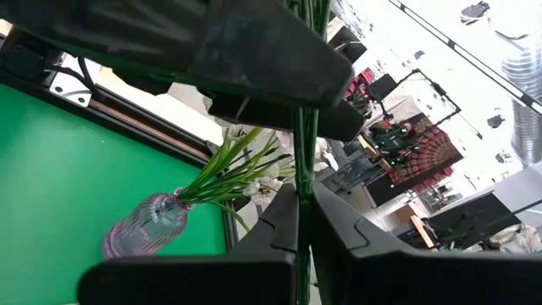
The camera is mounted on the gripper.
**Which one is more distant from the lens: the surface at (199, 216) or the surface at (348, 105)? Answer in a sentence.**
The surface at (199, 216) is further away.

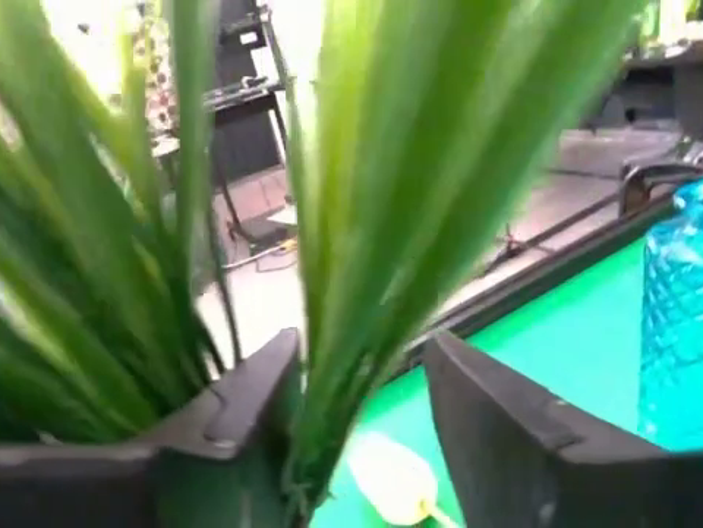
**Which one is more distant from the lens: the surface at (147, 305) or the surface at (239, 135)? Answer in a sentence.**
The surface at (239, 135) is further away.

